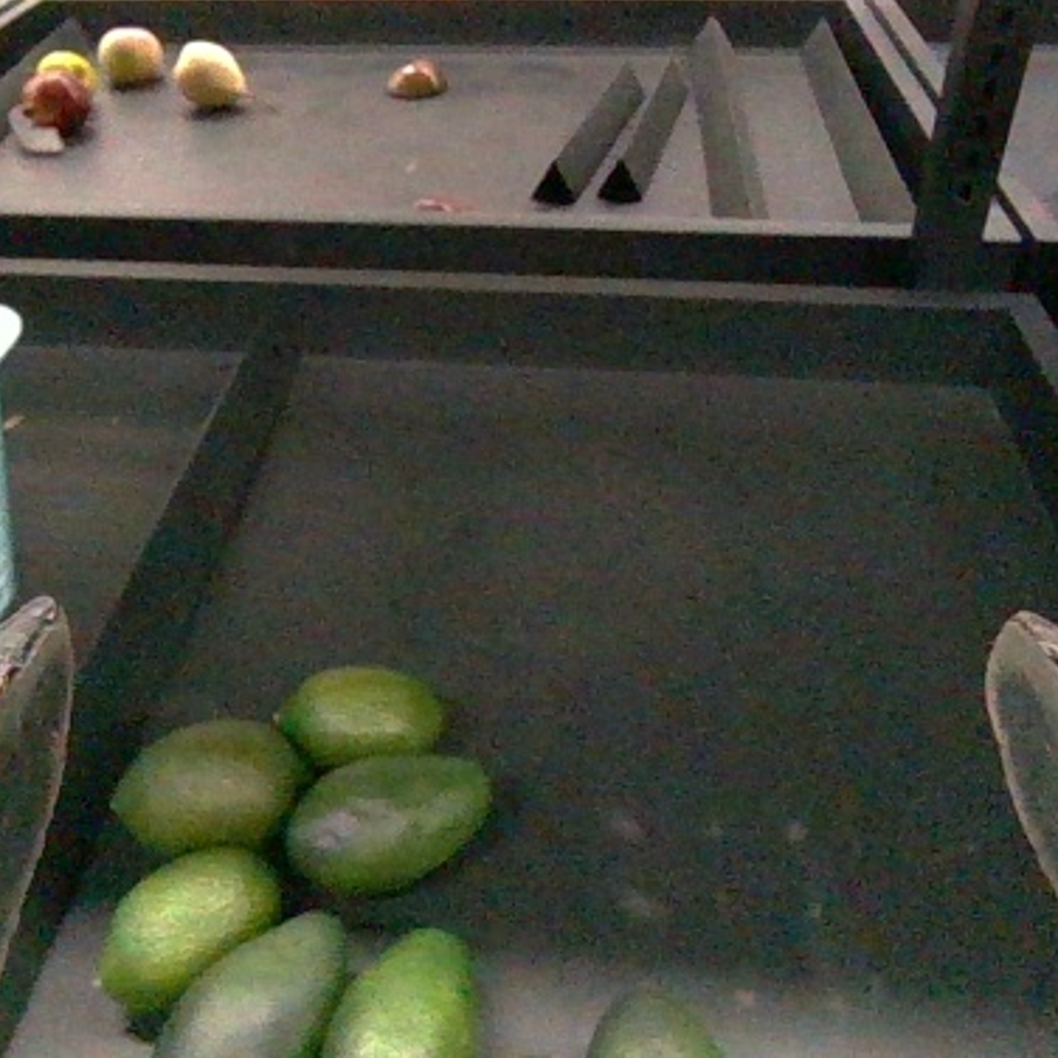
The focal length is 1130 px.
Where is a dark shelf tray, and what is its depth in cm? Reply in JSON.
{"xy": [702, 544], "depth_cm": 73.0}
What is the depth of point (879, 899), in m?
0.520
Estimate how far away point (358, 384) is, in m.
0.897
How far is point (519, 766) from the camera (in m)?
0.586
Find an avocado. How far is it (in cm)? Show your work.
Pixel: (384, 820)
Edges: (287, 830), (481, 820)
Span in pixels = √((481 - 287)² + (830 - 820)²) = 194 px
True span ≈ 9.1 cm
Distance from the camera = focal length · true span / span in pixels = 1130 · 9.1 / 194 = 53.0 cm
